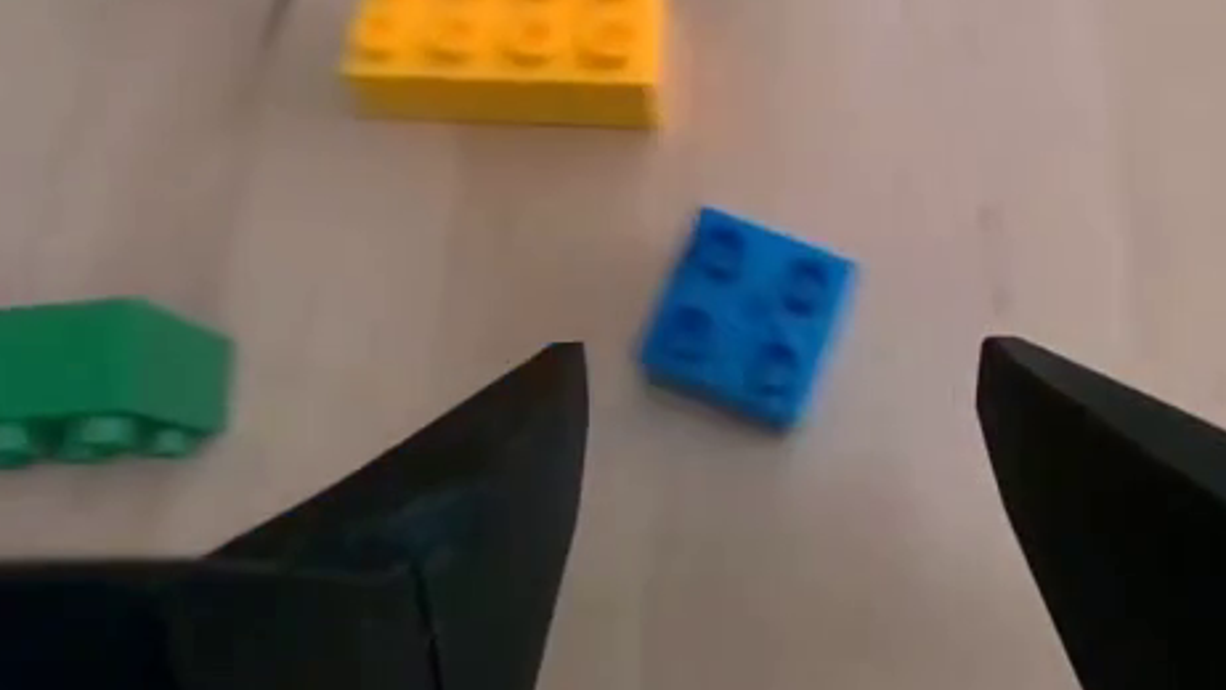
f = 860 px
For the yellow block near (x=502, y=35) to end up at the blue block near (x=749, y=309), does it shift right or left?
Right.

The blue block near (x=749, y=309) is the goal: which vertical direction on screen gets the yellow block near (x=502, y=35) there?
Down.

Is the blue block near (x=749, y=309) narrow enough to fit in a gripper that opens to 0.5 inches? True or false?
False.

